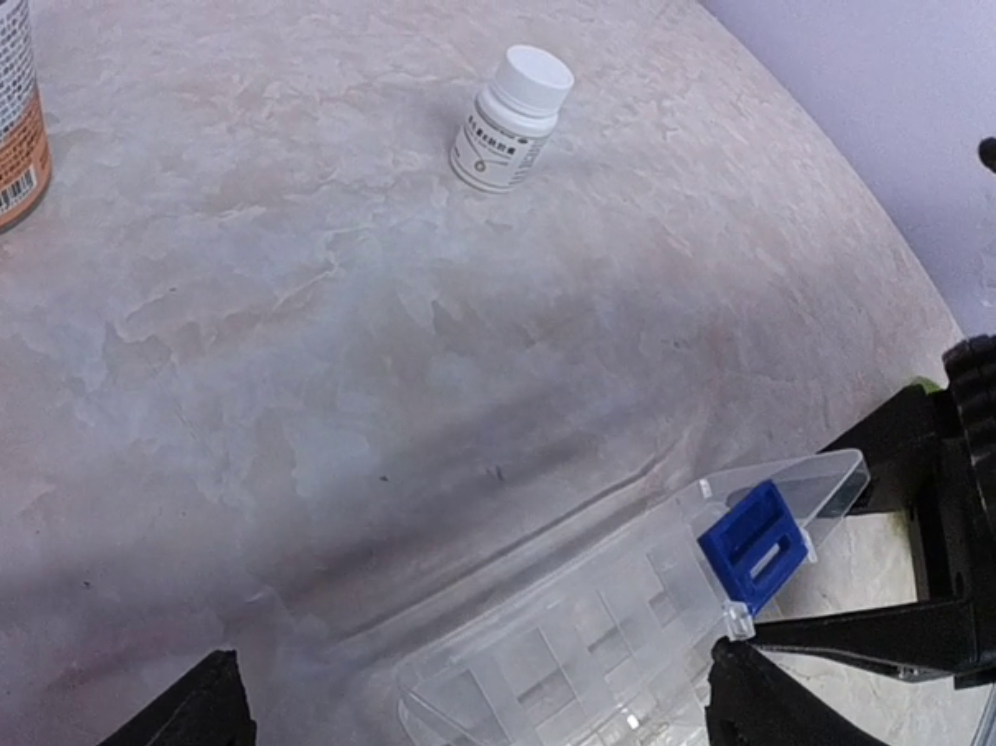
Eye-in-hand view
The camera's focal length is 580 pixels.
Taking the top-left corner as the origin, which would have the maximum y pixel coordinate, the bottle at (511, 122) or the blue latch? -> the blue latch
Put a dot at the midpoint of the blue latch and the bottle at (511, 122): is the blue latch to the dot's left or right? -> right
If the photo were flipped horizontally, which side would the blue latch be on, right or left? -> left
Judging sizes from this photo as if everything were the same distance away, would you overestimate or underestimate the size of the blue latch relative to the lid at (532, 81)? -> overestimate
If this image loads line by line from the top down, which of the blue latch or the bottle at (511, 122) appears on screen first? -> the bottle
